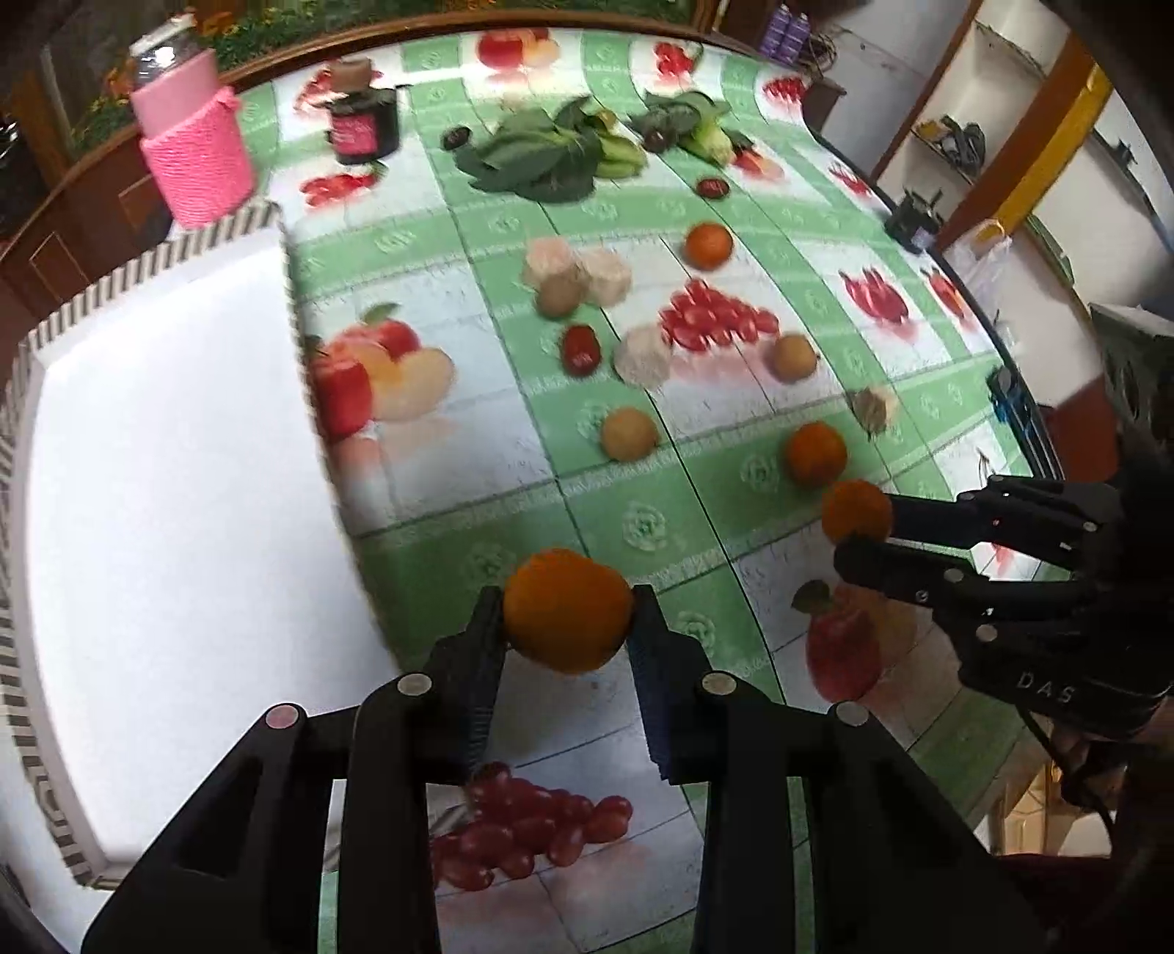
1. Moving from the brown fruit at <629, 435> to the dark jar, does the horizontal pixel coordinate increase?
no
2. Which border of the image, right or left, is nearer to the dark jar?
left
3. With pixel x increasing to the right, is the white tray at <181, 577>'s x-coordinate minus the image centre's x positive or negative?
negative
